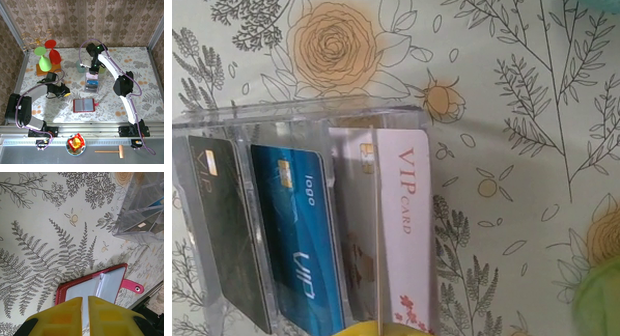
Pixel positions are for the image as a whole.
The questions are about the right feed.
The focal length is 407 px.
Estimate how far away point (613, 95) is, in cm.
18.3
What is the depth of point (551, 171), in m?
0.195
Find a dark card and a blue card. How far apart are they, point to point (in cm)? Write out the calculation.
Dark card: pixel (229, 228), depth: about 17.6 cm
Blue card: pixel (300, 238), depth: about 16.5 cm
Offset in the image plane: about 3.3 cm
Depth offset = 17.6 - 16.5 = 1.1 cm
Straight-line distance = sqrt(offset in the image plane^2 + depth offset^2) = sqrt(3.3^2 + 1.1^2) = 3.5 cm
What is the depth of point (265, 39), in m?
0.186
